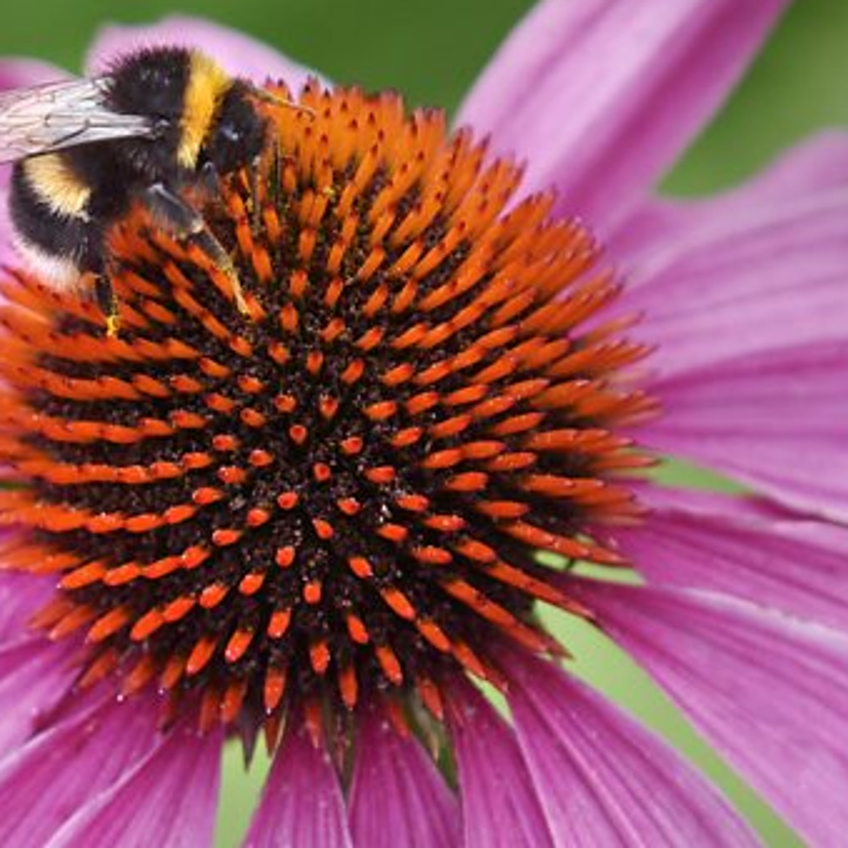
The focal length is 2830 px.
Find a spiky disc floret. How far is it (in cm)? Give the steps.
Pixel: (316, 429)
Endpoints: (1, 569), (606, 278)
Apparent size = √((606 − 1)² + (569 − 278)²) = 671 px
Real size ≈ 3.3 cm
Depth = focal length × real size ÷ apparent size = 2830 × 3.3 ÷ 671 = 13.9 cm
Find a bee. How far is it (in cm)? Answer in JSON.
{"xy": [113, 158], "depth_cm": 14.0}
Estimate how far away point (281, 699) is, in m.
0.14
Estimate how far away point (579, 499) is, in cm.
14.2
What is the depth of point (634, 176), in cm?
15.8
